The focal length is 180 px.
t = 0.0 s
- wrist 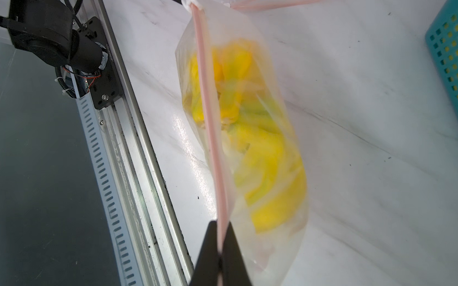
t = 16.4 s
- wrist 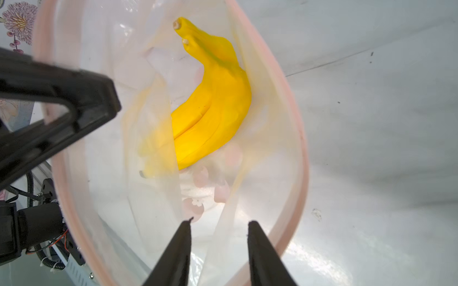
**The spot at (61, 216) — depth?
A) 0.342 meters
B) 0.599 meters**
A

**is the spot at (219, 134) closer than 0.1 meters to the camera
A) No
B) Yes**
A

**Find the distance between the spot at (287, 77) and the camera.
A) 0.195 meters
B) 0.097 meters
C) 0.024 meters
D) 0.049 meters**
A

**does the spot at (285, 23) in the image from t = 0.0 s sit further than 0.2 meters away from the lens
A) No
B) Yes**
B

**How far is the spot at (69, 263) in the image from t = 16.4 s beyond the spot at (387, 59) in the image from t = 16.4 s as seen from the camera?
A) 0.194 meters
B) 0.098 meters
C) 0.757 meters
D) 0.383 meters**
A

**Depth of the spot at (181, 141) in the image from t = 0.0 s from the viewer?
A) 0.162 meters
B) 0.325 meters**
B

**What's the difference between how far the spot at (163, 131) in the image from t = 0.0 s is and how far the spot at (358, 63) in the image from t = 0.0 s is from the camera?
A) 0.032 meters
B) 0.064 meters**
B

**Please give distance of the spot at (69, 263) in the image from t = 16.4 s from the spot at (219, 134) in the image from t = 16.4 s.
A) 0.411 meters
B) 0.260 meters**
A

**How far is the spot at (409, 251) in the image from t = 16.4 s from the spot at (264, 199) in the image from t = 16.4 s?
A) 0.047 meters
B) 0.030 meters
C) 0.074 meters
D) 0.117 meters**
D

